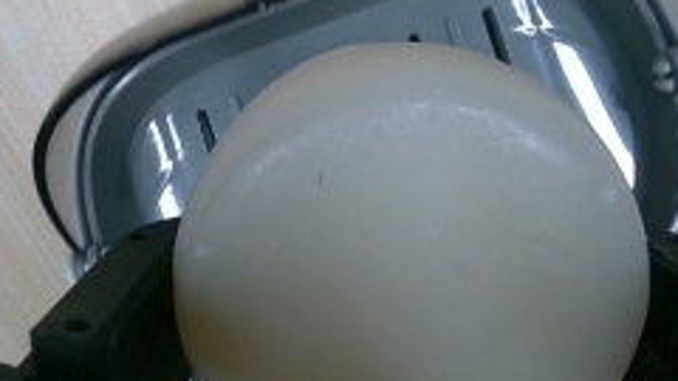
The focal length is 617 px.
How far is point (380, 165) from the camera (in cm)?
6.9
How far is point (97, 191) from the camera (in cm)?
14.1
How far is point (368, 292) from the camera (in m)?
0.074
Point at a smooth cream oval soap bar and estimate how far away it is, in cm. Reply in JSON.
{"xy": [411, 264], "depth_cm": 7.3}
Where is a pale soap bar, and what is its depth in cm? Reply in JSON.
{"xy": [411, 319], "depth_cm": 7.5}
